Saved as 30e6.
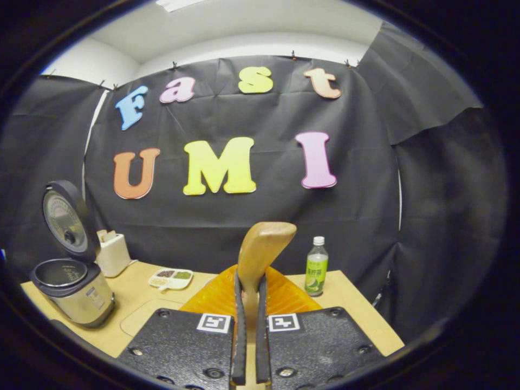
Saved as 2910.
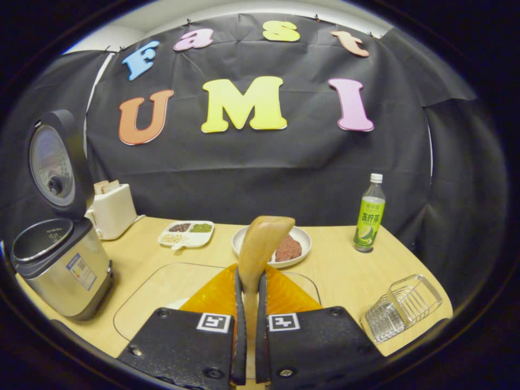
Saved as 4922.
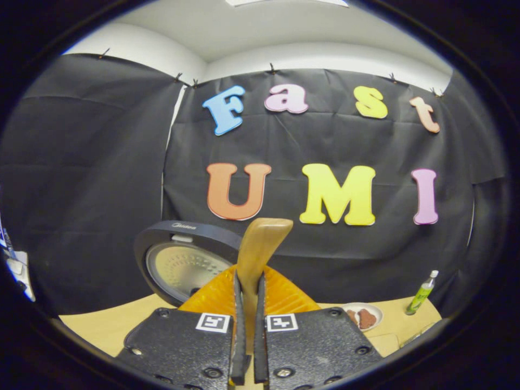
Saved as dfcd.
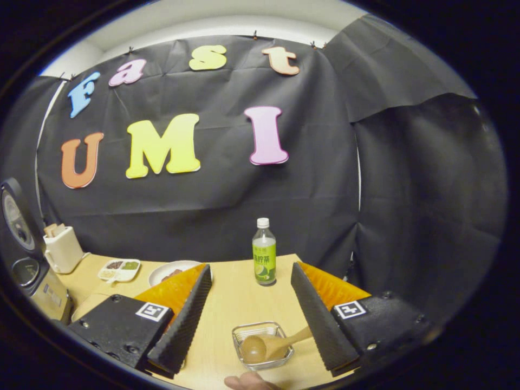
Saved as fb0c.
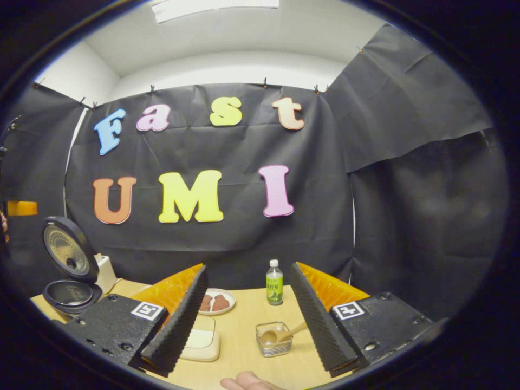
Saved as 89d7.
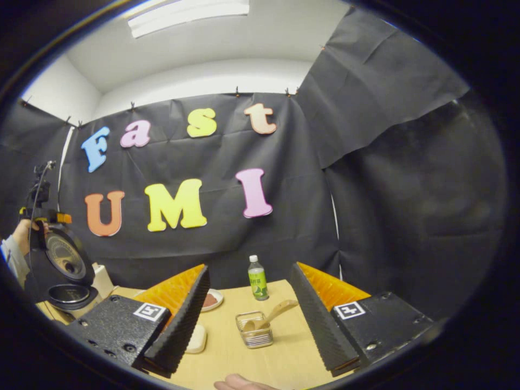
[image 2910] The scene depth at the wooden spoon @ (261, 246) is 9.4 cm.
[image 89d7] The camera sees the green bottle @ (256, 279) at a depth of 56.4 cm.
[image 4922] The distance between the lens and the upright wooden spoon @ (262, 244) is 10.0 cm.
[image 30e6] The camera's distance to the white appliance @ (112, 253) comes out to 44.4 cm.
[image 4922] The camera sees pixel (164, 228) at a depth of 19.3 cm.
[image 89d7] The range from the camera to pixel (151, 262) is 75.2 cm.
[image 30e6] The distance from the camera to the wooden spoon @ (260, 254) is 9.1 cm.
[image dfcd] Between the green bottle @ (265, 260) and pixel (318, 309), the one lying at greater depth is the green bottle @ (265, 260).
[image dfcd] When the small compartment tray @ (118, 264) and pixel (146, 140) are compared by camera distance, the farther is pixel (146, 140).
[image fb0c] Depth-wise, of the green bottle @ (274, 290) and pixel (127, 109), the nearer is the green bottle @ (274, 290).
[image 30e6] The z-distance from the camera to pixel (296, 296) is 7.9 cm.
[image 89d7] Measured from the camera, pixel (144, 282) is 69.7 cm away.
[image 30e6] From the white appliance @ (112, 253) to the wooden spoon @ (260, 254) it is 69.5 cm.
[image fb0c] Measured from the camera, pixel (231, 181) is 89.6 cm away.
